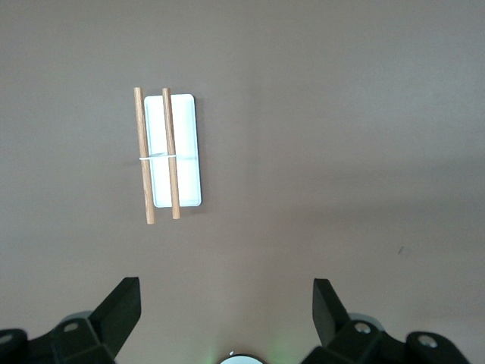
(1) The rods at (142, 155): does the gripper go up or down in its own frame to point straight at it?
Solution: up
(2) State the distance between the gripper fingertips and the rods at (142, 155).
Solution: 41.9 cm
